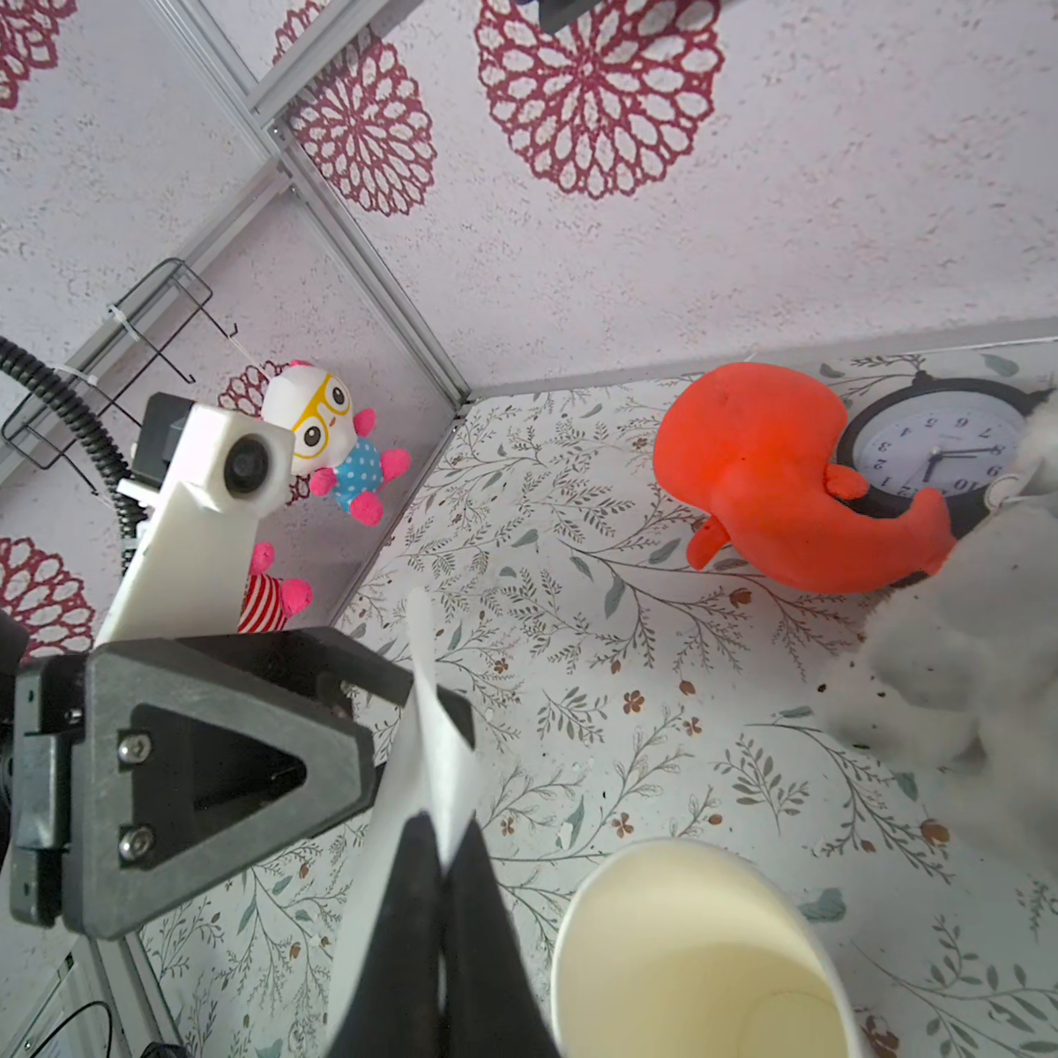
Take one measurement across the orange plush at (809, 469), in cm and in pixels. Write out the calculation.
Actual size ≈ 13.8 cm
Edges: (786, 585), (826, 386)
Size in pixels = √((826 − 786)² + (585 − 386)²) = 203 px
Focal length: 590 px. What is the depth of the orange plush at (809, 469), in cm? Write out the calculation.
Depth = focal length × actual size ÷ size in pixels = 590 × 13.8 ÷ 203 = 40.1 cm
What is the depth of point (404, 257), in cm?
77.2
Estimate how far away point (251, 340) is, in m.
0.72
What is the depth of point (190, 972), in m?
0.53
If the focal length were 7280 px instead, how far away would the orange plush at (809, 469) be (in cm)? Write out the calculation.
Depth = focal length × actual size ÷ size in pixels = 7280 × 13.8 ÷ 203 = 494.9 cm
